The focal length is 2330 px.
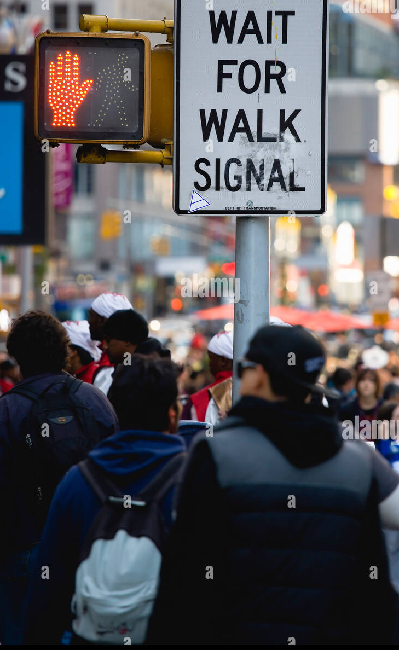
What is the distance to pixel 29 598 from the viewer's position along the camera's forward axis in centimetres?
681

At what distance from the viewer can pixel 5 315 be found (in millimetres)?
26523

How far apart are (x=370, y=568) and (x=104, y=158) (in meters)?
3.16

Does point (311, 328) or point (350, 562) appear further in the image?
point (311, 328)

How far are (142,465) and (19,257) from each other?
131 ft

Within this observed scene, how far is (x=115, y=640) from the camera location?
6.08m

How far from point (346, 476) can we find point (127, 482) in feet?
2.46

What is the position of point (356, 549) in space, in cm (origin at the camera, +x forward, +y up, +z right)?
(582, -56, 39)

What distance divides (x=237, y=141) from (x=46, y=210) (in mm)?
21750

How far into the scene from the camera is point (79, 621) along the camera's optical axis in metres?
6.14

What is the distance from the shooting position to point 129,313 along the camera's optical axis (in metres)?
11.0

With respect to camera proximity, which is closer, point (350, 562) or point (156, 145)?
point (350, 562)

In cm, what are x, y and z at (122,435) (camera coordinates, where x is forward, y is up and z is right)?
(639, -30, -21)

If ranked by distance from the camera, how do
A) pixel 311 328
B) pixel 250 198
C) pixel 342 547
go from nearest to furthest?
pixel 342 547 < pixel 250 198 < pixel 311 328

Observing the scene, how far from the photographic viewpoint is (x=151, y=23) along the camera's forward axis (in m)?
8.67

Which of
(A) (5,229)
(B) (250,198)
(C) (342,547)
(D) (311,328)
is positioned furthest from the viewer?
(D) (311,328)

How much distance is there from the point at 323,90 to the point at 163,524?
2376 mm

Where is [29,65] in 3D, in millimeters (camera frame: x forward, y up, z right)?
(29415, 3286, -2154)

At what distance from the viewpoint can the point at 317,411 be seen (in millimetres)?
5894

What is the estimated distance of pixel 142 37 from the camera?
824 centimetres

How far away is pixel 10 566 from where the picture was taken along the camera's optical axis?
8.66 meters

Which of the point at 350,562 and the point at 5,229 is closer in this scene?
the point at 350,562

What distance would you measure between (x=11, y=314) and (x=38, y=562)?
160 ft
